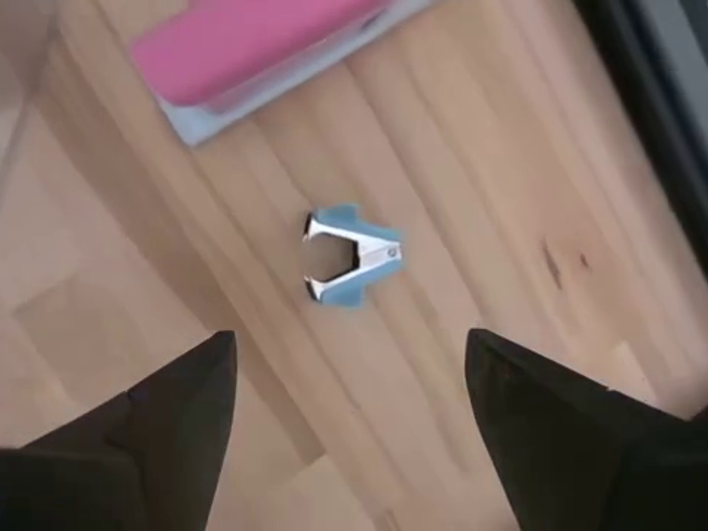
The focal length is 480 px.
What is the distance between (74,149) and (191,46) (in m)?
0.10

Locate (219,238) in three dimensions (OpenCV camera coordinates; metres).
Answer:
(-0.069, -0.014, 0.240)

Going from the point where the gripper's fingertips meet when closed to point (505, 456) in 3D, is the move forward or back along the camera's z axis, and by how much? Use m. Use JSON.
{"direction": "back", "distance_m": 0.018}

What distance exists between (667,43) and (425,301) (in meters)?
0.19

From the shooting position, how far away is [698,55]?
0.912 feet

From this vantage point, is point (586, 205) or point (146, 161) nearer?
point (146, 161)

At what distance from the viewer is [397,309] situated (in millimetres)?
265

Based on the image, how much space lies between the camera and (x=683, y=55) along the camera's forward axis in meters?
0.28

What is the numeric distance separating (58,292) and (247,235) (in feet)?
0.32

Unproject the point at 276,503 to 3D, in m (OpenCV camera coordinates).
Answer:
(-0.042, 0.130, 0.256)

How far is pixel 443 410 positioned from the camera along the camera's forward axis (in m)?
0.28

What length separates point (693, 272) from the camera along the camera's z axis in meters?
0.31

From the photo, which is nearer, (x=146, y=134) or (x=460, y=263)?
(x=146, y=134)

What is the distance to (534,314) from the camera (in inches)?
11.24

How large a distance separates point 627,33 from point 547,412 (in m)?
0.27

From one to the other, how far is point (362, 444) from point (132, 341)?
136mm

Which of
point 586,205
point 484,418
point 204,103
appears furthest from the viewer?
point 586,205

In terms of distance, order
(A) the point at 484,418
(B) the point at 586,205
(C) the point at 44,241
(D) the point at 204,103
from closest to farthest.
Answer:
(A) the point at 484,418, (D) the point at 204,103, (C) the point at 44,241, (B) the point at 586,205

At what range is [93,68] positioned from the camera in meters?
0.22

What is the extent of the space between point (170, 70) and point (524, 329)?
22.9cm

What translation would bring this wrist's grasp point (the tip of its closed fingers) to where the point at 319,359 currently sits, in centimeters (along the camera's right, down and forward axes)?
(-1.9, 3.1, 14.7)

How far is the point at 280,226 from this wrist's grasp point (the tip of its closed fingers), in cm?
14.9

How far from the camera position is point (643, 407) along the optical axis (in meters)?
0.07

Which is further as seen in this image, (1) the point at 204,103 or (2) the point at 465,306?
(2) the point at 465,306

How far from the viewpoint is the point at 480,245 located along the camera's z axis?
0.28 meters

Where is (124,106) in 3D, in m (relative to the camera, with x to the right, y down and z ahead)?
(-0.113, -0.078, 0.225)

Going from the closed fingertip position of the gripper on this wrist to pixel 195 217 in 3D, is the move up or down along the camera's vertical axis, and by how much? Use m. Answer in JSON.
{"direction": "up", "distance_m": 0.044}
